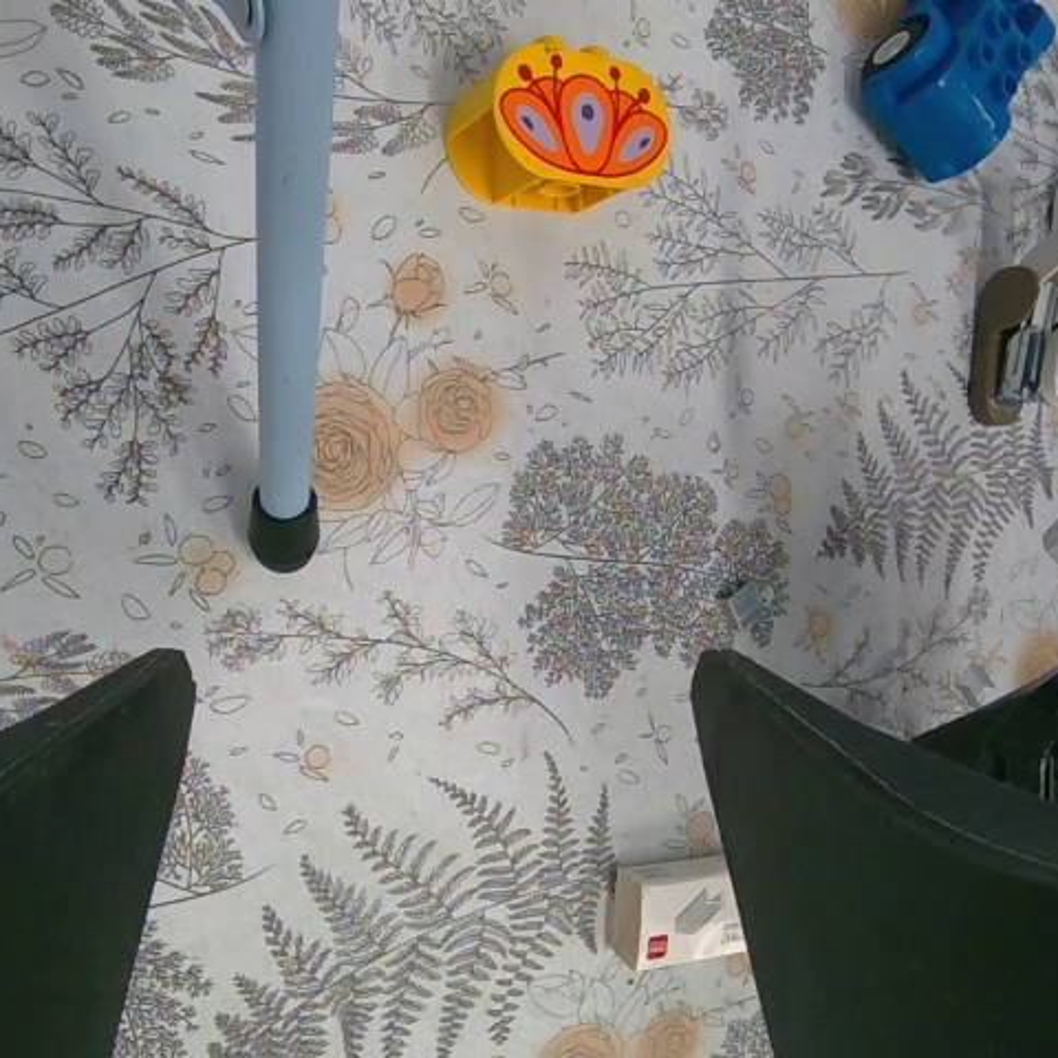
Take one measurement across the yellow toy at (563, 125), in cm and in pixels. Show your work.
Real span ≈ 6.7 cm
Endpoints: (453, 111), (669, 140)
Span in the image = √((669 − 453)² + (140 − 111)²) = 218 px
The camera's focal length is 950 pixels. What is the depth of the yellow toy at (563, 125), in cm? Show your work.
Distance = focal length × real span ÷ span in the image = 950 × 6.7 ÷ 218 = 29.2 cm
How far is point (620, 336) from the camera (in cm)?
32.8
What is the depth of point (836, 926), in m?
0.095
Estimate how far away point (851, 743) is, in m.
0.101
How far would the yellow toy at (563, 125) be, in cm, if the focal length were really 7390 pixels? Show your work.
Distance = focal length × real span ÷ span in the image = 7390 × 6.7 ÷ 218 = 227.1 cm
